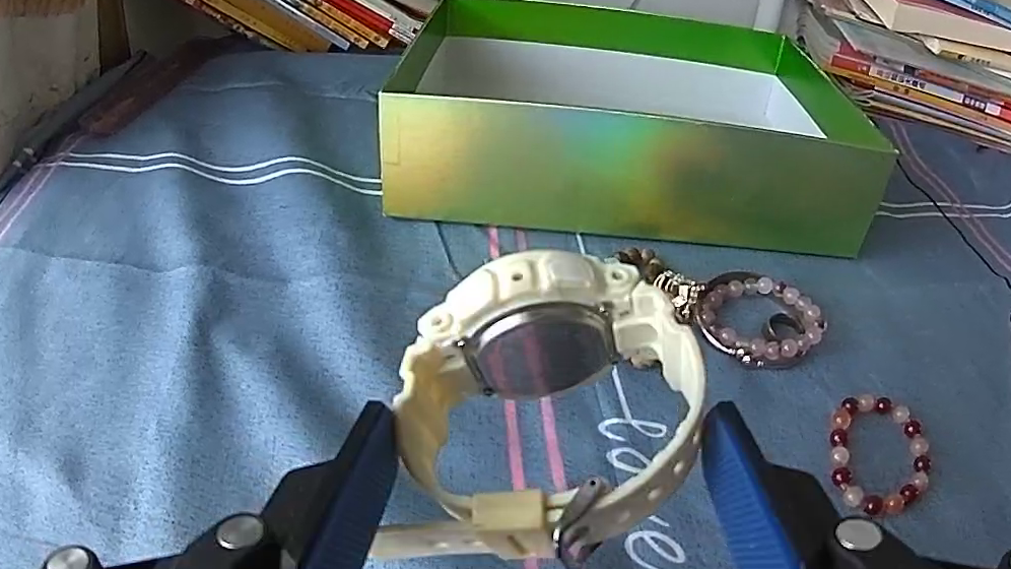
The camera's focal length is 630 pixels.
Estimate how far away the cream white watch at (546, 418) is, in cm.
12.7
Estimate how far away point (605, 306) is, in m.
0.127
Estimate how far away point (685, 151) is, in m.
0.301
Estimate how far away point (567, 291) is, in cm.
12.6
